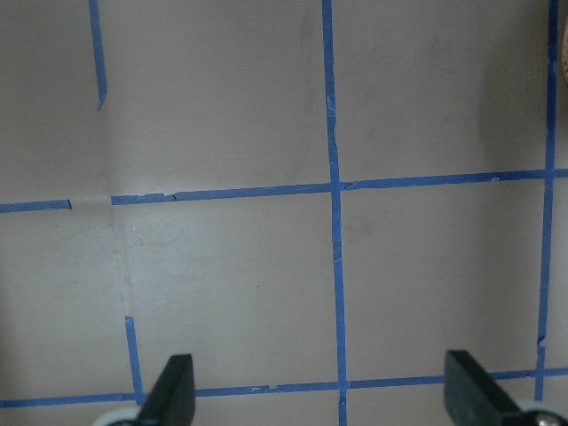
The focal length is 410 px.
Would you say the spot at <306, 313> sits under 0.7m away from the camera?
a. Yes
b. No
a. Yes

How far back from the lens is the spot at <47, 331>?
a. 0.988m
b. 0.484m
b. 0.484m

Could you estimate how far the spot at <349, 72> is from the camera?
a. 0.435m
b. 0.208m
a. 0.435m

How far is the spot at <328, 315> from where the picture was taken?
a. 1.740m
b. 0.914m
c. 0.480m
c. 0.480m

